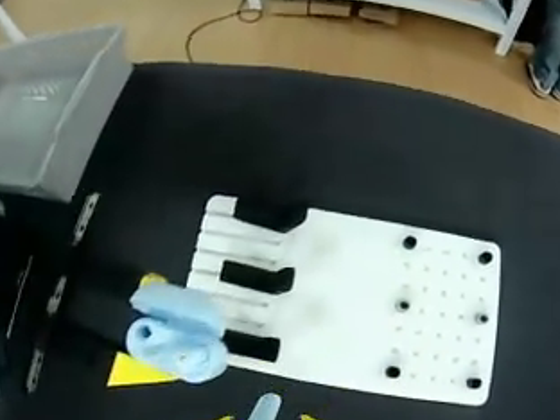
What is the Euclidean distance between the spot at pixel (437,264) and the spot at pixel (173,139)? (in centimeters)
31.4
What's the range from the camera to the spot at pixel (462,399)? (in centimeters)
28.1
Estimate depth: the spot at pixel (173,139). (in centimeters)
42.5
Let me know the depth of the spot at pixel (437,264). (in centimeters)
33.4
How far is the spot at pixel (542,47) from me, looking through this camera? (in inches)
44.8
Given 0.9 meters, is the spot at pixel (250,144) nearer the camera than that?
Yes.
